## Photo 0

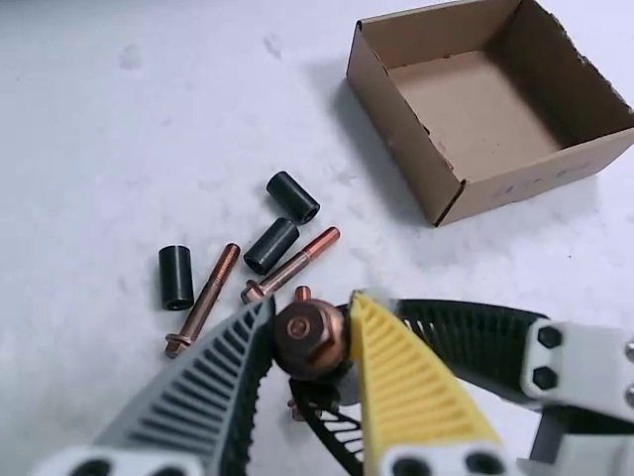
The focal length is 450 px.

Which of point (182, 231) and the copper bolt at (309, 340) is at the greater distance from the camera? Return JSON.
{"result": "point (182, 231)"}
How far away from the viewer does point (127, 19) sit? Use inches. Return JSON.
{"result_in": 14.0}
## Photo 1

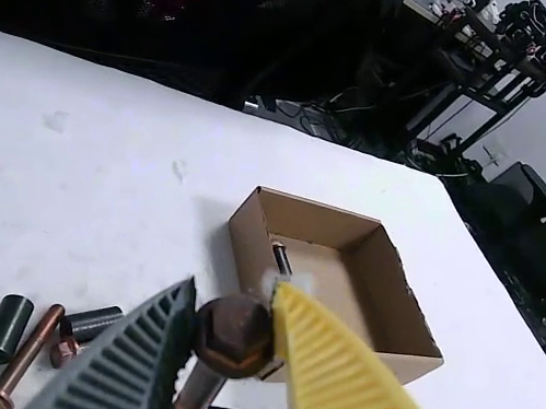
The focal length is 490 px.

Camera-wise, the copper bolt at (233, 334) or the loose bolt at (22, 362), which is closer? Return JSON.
{"result": "copper bolt"}
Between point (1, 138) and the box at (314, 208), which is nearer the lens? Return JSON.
{"result": "point (1, 138)"}
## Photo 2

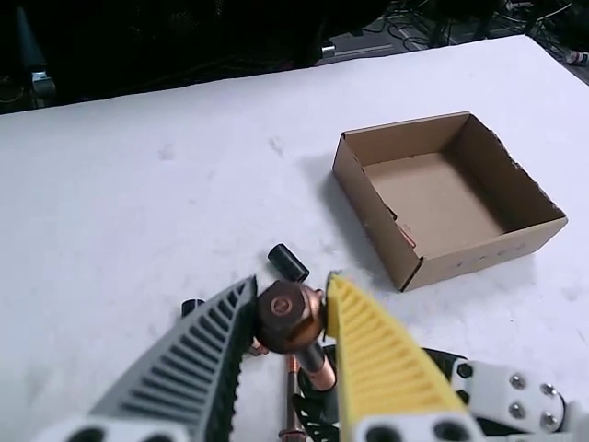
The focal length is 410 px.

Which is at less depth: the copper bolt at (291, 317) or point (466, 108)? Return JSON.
{"result": "copper bolt at (291, 317)"}
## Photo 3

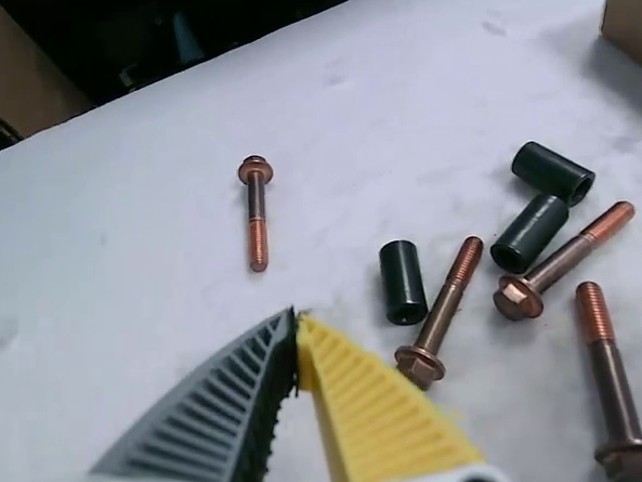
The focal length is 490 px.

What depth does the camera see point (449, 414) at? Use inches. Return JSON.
{"result_in": 7.0}
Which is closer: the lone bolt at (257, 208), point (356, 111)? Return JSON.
{"result": "lone bolt at (257, 208)"}
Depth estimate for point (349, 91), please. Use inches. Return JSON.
{"result_in": 12.5}
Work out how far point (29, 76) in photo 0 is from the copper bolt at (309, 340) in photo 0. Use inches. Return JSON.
{"result_in": 12.6}
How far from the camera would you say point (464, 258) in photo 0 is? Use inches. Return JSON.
{"result_in": 11.5}
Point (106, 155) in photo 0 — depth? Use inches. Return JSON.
{"result_in": 11.6}
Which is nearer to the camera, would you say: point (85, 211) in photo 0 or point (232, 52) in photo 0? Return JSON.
{"result": "point (85, 211) in photo 0"}
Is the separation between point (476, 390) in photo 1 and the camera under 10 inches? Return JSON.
{"result": false}
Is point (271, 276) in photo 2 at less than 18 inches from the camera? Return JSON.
{"result": true}
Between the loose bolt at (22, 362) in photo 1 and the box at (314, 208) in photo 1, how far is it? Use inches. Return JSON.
{"result_in": 10.3}
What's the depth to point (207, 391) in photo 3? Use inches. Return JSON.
{"result_in": 3.8}
